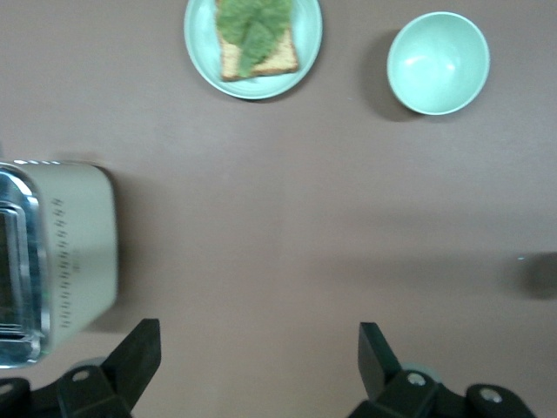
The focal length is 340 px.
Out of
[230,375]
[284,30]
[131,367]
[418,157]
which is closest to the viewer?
[131,367]

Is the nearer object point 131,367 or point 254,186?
point 131,367

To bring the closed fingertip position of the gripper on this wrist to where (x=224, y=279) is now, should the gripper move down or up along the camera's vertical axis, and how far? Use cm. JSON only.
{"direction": "down", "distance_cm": 4.9}

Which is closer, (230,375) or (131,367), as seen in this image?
(131,367)

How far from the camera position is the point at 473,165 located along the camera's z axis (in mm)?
524

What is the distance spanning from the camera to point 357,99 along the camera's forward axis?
51.8 cm

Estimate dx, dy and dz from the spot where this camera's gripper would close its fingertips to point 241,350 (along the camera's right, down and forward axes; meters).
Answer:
(-0.058, 0.176, 0.418)

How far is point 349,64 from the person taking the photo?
0.51 meters

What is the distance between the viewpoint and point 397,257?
0.55 m

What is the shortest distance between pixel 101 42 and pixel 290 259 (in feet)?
1.49

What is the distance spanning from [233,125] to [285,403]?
485 millimetres

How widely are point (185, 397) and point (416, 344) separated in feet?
1.36

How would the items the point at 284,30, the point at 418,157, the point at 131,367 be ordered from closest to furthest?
the point at 131,367
the point at 284,30
the point at 418,157

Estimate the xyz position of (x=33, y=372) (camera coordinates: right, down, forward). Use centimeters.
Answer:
(-44.6, 28.7, 60.3)

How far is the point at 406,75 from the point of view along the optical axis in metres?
0.50

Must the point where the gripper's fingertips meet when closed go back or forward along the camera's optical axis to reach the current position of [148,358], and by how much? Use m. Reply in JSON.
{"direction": "back", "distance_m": 0.027}

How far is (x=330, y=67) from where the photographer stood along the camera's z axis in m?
0.51

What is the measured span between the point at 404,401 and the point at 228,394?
1.919 ft

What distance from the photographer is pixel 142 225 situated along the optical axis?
1.835 feet

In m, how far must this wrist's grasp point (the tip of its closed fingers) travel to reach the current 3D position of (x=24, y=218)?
0.36

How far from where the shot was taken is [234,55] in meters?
0.49

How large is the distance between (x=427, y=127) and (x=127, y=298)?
0.57 meters

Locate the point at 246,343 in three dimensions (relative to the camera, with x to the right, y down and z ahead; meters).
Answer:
(-0.059, 0.225, 0.580)

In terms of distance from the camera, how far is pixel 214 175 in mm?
543

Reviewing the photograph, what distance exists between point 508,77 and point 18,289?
72.7cm

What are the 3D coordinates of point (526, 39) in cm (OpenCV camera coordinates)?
(36.3, -25.7, 49.7)

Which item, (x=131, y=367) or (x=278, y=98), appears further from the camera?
(x=278, y=98)
